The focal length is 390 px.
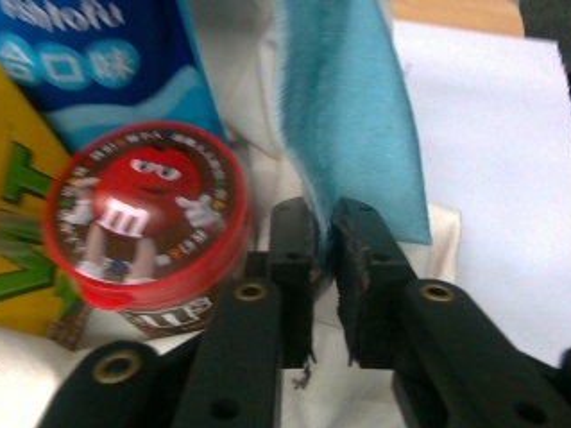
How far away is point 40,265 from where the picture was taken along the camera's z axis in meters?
0.141

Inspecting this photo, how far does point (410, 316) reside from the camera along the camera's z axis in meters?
0.068

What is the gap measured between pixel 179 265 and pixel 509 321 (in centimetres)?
15.0

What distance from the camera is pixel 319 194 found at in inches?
4.06

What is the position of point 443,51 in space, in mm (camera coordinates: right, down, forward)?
(110, -114, 271)

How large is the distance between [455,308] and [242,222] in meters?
0.072

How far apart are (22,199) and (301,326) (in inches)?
4.18

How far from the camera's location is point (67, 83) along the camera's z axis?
122 mm

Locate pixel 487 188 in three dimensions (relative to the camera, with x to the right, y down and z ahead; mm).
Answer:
(110, -14, 212)

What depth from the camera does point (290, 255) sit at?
0.259 feet

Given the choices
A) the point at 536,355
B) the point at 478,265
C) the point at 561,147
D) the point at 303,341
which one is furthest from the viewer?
the point at 561,147

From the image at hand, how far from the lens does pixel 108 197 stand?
12.2 centimetres

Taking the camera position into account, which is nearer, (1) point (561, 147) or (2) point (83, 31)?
(2) point (83, 31)

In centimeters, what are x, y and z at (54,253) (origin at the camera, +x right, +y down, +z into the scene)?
(-6.9, 1.2, 11.5)

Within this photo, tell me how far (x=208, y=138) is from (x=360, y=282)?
0.082m

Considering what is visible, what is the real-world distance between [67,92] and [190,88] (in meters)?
0.040

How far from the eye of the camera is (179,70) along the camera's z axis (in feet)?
0.431

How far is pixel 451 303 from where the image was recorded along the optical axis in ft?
0.222

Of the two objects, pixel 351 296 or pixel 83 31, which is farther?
pixel 83 31

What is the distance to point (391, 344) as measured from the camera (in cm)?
7.8

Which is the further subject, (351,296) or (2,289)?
(2,289)

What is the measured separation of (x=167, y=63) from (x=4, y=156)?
5.8cm

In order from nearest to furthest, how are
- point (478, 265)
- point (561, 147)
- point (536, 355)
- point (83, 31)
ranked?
point (83, 31) → point (536, 355) → point (478, 265) → point (561, 147)
